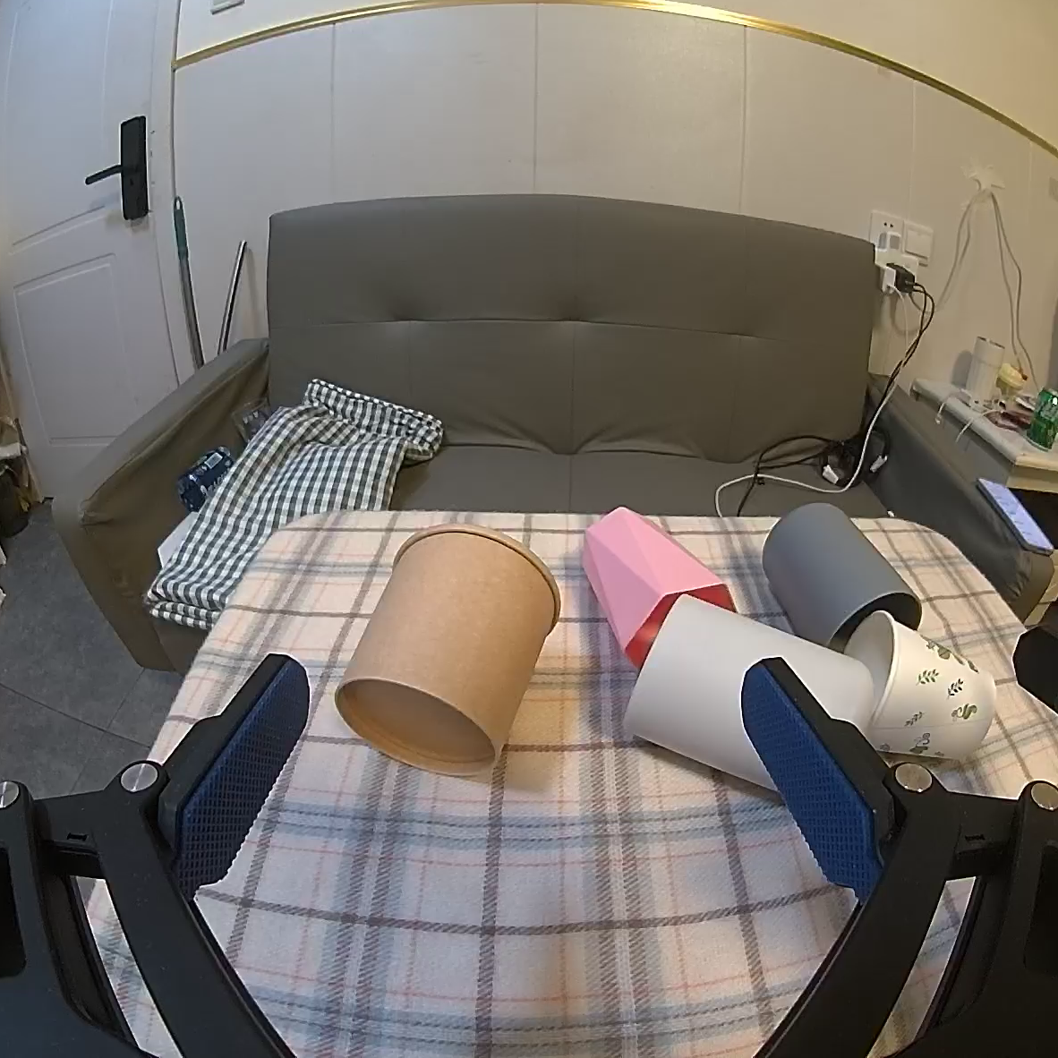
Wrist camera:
Panning a tight window horizontally from the white cup near (934, 700) toward the brown paper cup near (441, 668): is that a pan to the left or right? Answer: left
If objects are stored in an array ordered by image column, with index 0 at the left, which gets index 0: the brown paper cup near (441, 668) or the white cup near (934, 700)? Answer: the brown paper cup
